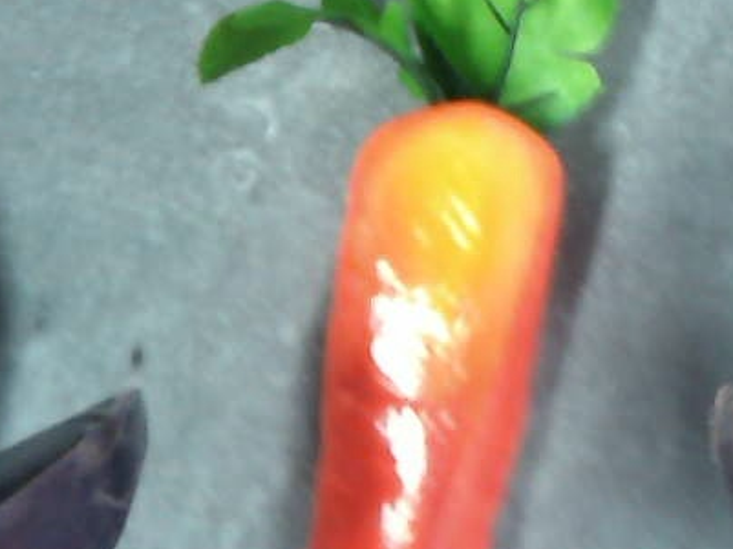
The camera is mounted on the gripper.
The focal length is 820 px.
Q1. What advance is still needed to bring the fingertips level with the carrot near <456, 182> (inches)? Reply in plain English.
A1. The approach depth from the fingertips to the carrot near <456, 182> is about 0.5 in.

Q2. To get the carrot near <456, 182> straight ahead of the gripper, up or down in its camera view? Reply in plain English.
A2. To face the carrot near <456, 182> head-on, the arm should shift in its camera frame up.

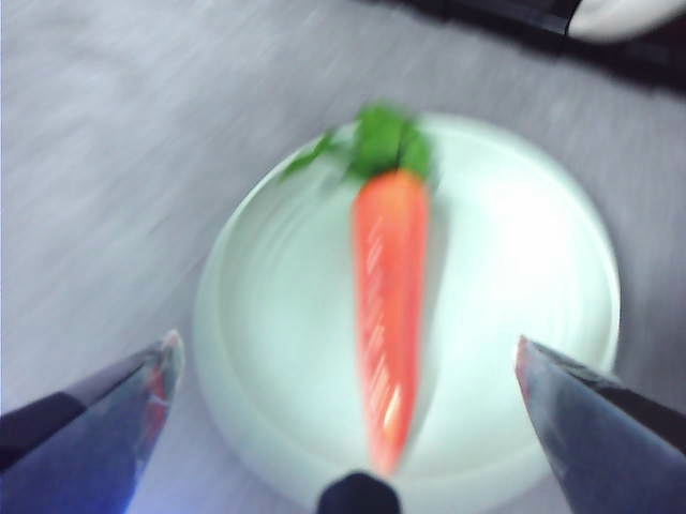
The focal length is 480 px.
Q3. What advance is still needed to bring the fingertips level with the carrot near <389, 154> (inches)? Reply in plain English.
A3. The approach depth from the fingertips to the carrot near <389, 154> is about 5.2 in.

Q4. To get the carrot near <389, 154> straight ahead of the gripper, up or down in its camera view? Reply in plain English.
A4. To face the carrot near <389, 154> head-on, the arm should shift in its camera frame up.

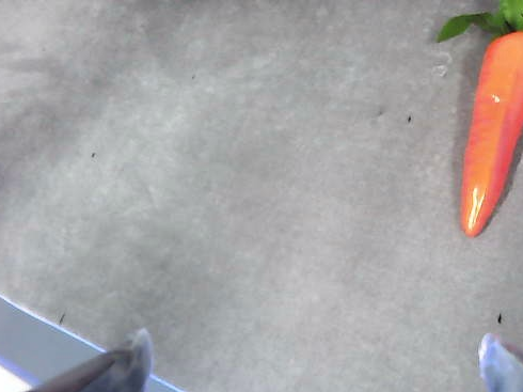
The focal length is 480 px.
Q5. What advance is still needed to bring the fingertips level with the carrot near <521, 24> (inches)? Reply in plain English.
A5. The approach depth from the fingertips to the carrot near <521, 24> is about 10.2 in.

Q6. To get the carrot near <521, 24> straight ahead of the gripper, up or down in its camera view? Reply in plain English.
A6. To face the carrot near <521, 24> head-on, the arm should shift in its camera frame up.

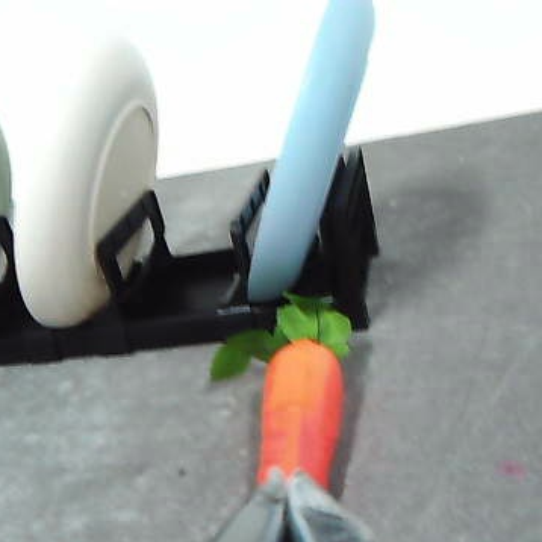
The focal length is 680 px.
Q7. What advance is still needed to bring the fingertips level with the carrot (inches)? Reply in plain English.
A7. The approach depth from the fingertips to the carrot is about 7.4 in.

